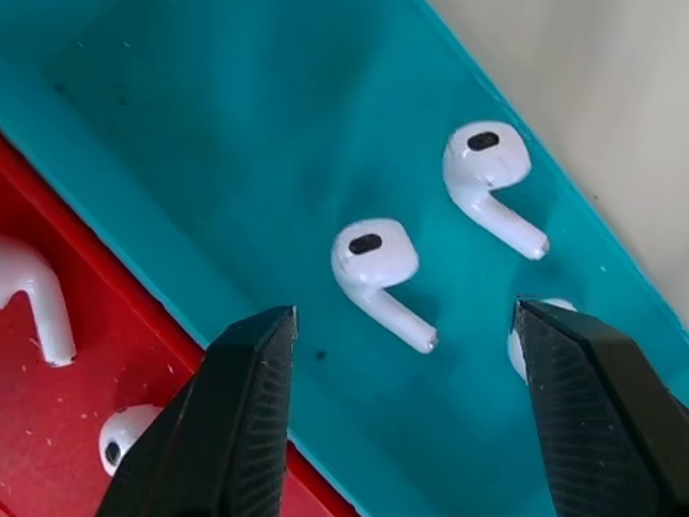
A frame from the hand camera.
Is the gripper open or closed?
Open
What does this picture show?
A gripper with two dark fingers is over a teal tray and a red tray, each holding white wireless earbuds.
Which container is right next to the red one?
The teal tray
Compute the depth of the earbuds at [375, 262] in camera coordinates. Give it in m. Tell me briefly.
Close to 0.12 meters.
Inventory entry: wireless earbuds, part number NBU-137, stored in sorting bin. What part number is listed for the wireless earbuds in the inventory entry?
The listed part number is NBU-137.
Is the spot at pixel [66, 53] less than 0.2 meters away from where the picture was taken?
Yep.
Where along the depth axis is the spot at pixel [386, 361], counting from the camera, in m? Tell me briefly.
Roughly 0.14 meters from the viewpoint.
